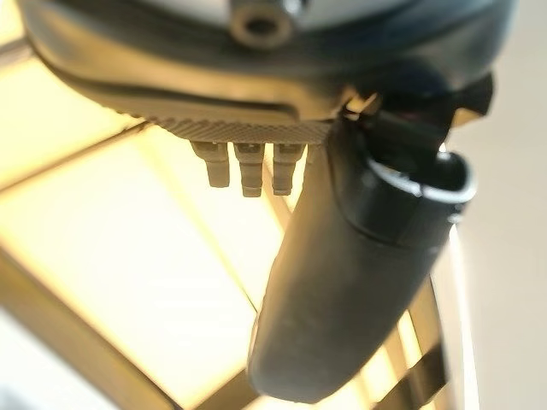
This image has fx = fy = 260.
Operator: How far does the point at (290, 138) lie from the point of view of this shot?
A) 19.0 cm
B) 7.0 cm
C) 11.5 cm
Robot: B
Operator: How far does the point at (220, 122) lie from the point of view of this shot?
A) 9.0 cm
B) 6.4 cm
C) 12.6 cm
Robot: B
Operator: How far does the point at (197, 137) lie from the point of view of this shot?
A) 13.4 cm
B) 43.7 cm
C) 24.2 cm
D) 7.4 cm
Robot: D
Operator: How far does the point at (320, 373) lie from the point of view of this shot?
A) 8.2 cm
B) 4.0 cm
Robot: A
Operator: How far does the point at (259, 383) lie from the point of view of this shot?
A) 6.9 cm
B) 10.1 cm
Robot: B
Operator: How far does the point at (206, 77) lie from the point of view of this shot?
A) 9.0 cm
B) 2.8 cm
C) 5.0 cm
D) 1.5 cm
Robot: C
